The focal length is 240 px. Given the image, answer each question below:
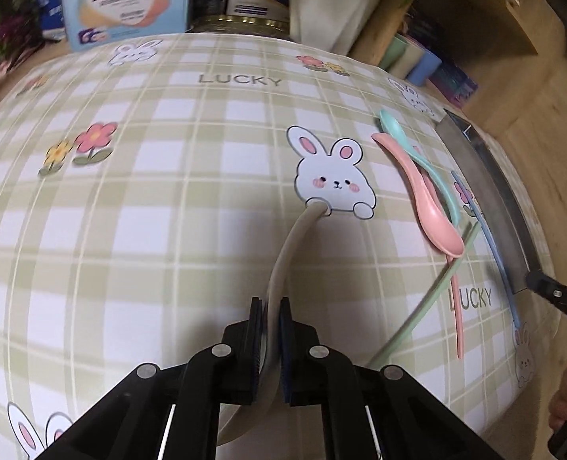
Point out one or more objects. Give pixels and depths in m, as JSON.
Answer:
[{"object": "beige spoon", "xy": [285, 255], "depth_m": 0.141}]

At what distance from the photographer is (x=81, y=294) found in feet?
0.34

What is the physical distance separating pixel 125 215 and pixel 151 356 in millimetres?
88

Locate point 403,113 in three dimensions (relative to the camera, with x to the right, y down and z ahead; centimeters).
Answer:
(17.5, -17.1, 29.5)

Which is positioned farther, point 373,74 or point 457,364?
point 373,74

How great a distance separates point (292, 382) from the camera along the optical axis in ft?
0.20

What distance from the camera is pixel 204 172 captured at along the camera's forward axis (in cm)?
16.1

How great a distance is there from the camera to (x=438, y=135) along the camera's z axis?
30.4cm

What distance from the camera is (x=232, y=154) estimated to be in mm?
174

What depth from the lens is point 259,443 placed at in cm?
9.3

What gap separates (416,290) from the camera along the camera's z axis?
0.16 meters

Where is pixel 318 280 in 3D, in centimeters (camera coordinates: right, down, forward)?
(2.2, 3.0, 14.6)

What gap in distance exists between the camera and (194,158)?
6.47 inches

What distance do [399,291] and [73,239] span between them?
0.742 feet

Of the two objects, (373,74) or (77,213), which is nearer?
(77,213)

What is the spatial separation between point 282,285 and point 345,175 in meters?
0.11

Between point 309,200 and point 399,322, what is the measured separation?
10.7 cm

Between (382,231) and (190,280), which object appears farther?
(382,231)
